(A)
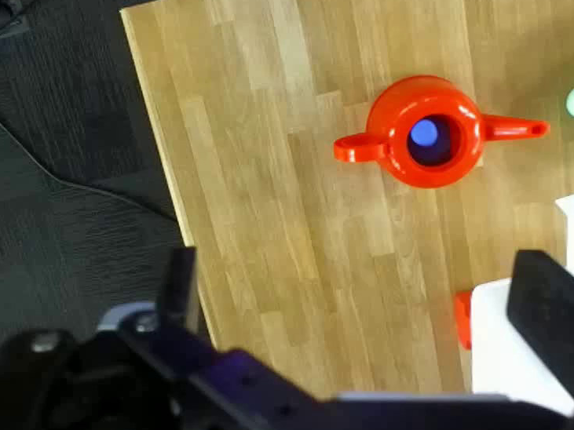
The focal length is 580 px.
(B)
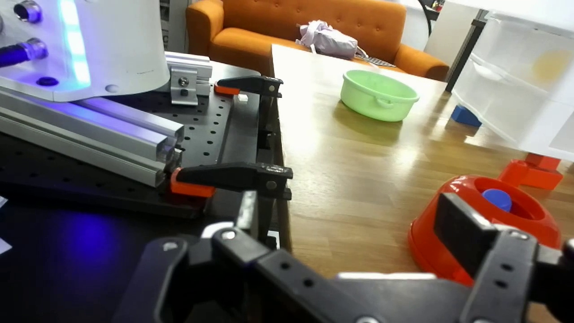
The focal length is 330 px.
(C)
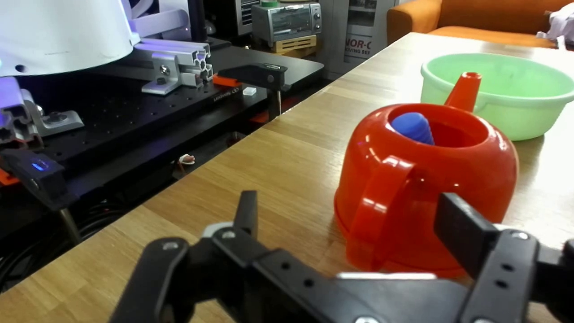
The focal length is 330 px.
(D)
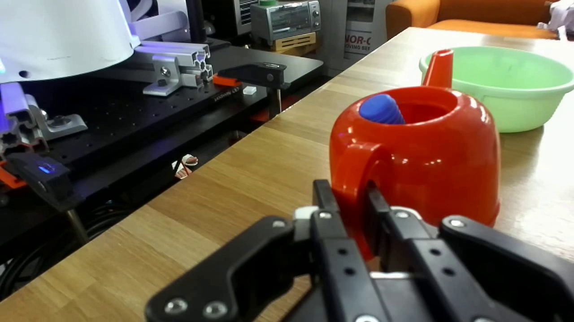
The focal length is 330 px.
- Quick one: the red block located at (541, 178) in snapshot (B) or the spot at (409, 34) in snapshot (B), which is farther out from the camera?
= spot at (409, 34) in snapshot (B)
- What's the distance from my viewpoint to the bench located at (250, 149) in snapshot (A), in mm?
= 640
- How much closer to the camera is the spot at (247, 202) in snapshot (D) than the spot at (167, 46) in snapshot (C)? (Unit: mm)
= 155
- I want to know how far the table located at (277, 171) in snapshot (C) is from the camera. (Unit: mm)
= 308
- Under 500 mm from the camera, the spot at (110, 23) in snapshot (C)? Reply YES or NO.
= YES
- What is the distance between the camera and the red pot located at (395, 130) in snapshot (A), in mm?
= 545
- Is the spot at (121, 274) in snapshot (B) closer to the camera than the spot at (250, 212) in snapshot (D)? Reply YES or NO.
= YES
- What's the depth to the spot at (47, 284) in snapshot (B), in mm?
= 209
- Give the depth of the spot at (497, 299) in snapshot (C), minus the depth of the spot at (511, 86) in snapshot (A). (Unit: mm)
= -547
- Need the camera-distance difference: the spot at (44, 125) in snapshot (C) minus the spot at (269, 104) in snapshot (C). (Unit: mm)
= -115
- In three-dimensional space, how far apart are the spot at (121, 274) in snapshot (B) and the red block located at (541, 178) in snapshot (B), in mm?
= 601
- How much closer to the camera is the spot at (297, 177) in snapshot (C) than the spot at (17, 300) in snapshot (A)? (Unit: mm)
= 1247
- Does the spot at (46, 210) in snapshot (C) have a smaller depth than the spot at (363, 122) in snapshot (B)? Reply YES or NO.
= YES
